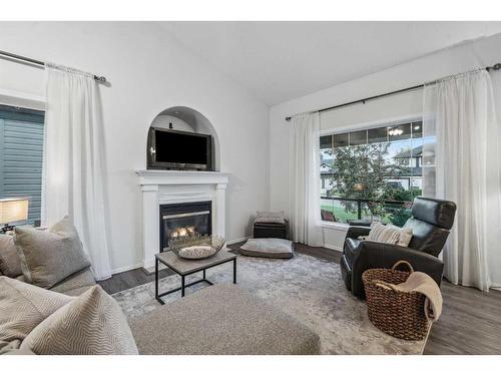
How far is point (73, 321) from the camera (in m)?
0.61
